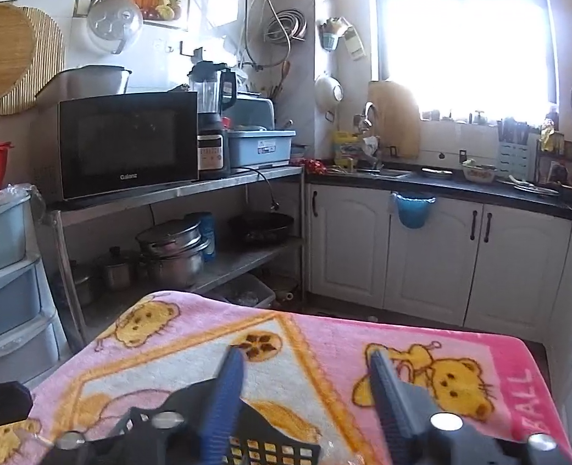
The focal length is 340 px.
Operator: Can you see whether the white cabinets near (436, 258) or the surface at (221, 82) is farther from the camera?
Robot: white cabinets near (436, 258)
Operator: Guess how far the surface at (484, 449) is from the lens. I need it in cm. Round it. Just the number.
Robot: 6
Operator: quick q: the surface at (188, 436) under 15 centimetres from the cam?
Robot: yes
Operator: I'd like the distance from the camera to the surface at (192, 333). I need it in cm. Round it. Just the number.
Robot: 59
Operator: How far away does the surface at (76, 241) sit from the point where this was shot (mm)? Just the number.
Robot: 1083
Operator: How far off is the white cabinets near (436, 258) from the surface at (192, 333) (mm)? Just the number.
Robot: 1159
